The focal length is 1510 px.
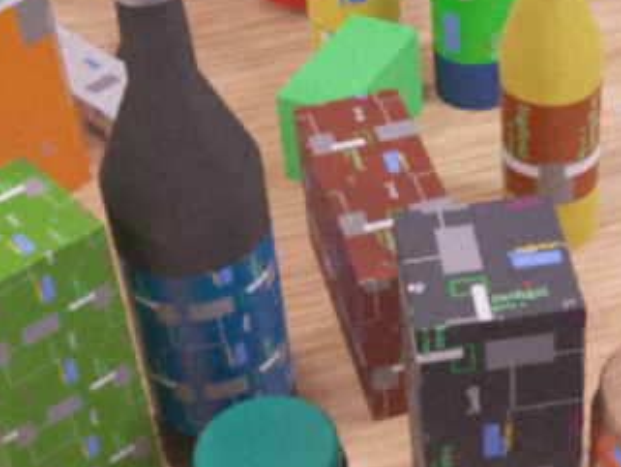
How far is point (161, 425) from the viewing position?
31.76 inches

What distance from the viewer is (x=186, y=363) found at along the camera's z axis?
0.756 metres

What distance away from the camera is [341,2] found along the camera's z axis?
1.040 metres

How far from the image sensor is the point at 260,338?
0.760 m

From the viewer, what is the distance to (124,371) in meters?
0.729

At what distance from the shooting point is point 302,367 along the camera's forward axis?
87.6 centimetres

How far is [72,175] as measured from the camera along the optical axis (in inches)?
39.72

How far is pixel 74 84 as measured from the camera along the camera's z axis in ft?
3.429

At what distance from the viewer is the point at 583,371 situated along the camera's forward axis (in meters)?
0.655
